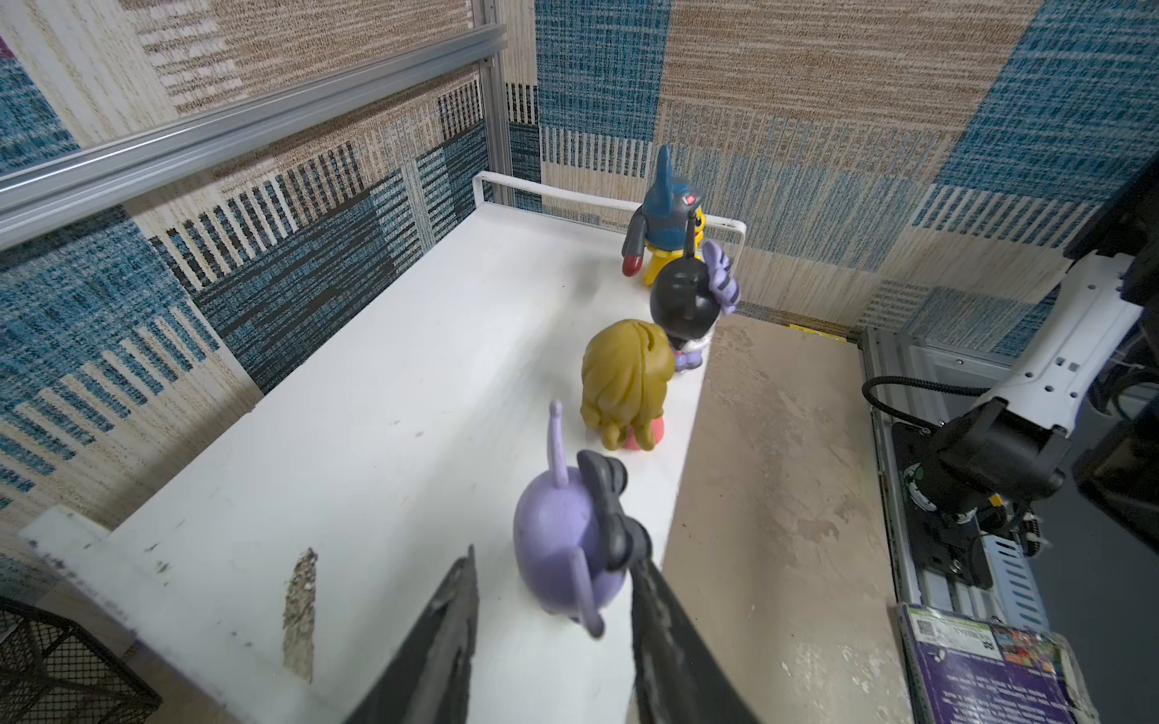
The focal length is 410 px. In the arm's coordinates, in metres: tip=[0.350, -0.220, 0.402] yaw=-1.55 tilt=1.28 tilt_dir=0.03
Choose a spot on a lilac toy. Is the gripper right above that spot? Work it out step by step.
Lilac toy: pixel (561, 551)
Spot straight below the gripper: (561, 647)
Error right in the image ~ 0.002 m
Error up in the image ~ 0.009 m
Image right, in the arm's axes = (cos(yaw), sin(yaw)) = (cos(-1.55), sin(-1.55)) = (0.021, -1.000)
Image up, in the arm's axes = (-sin(yaw), cos(yaw)) = (1.000, 0.021)
Move = error right * image right + error up * image up = 0.002 * (0.021, -1.000) + 0.009 * (1.000, 0.021) = (0.009, -0.002) m
Target = tip + move = (0.350, -0.220) + (0.009, -0.002) = (0.359, -0.222) m
Length of the move = sqrt(0.009**2 + (-0.002)**2) = 0.009 m
Lined up (within 0.02 m)? 0.009 < 0.02, so yes
